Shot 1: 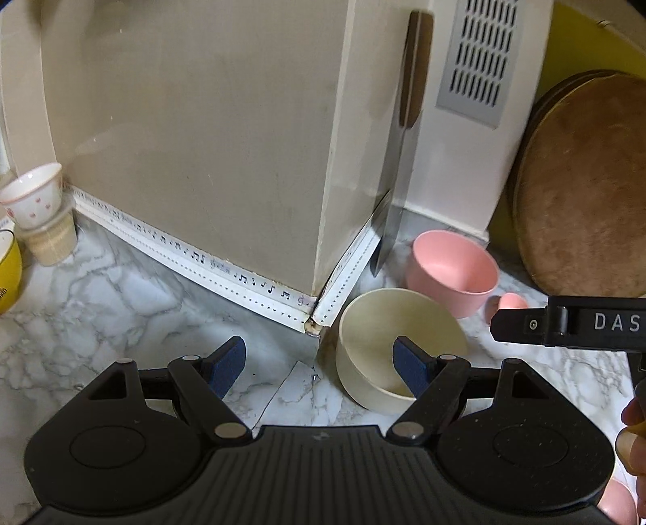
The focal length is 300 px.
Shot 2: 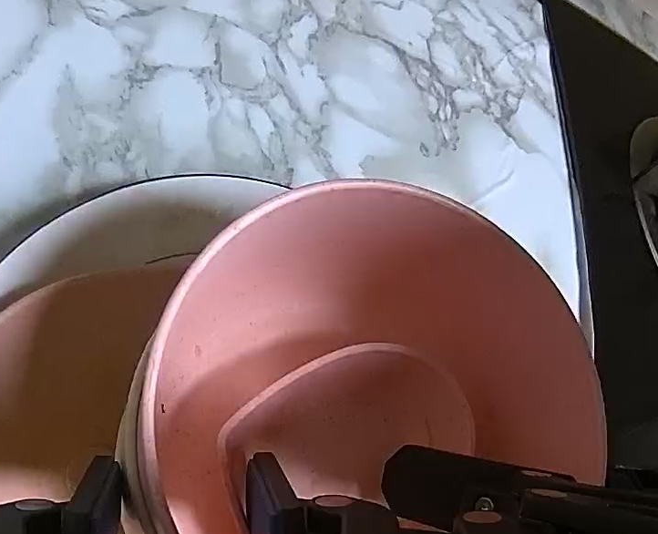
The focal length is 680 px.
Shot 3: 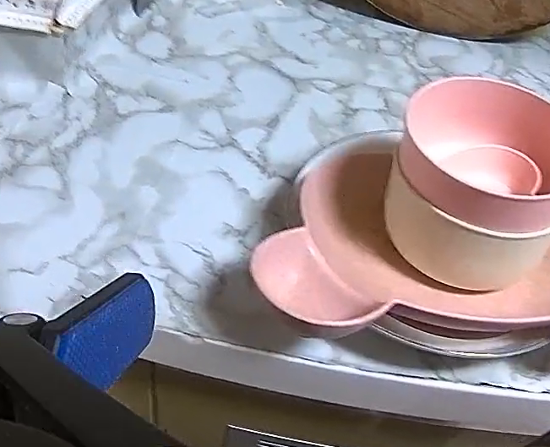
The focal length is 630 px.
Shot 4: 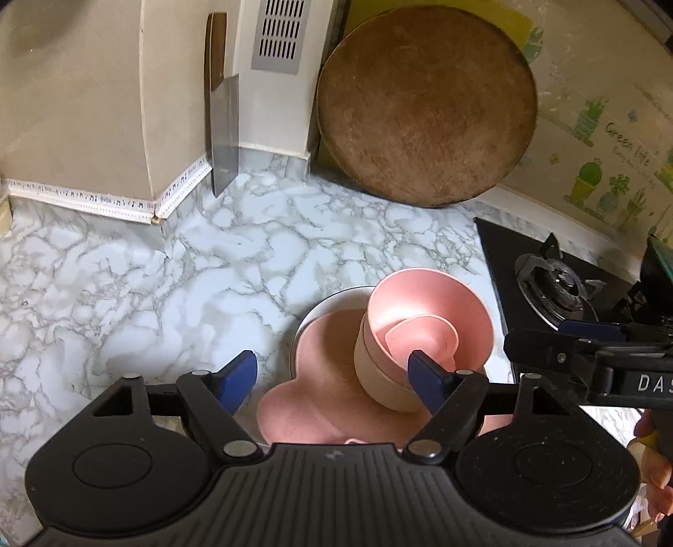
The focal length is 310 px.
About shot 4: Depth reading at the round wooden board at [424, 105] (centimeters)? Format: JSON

{"estimate_cm": 42.3}

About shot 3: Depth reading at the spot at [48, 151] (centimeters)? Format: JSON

{"estimate_cm": 43.9}

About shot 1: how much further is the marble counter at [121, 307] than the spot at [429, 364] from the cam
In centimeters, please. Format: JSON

{"estimate_cm": 18.0}

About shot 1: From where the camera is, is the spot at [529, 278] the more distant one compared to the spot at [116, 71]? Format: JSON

{"estimate": true}

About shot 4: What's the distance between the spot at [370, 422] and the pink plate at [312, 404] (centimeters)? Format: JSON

{"estimate_cm": 5.4}

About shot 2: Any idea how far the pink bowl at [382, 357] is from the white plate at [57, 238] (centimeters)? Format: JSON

{"estimate_cm": 10.7}

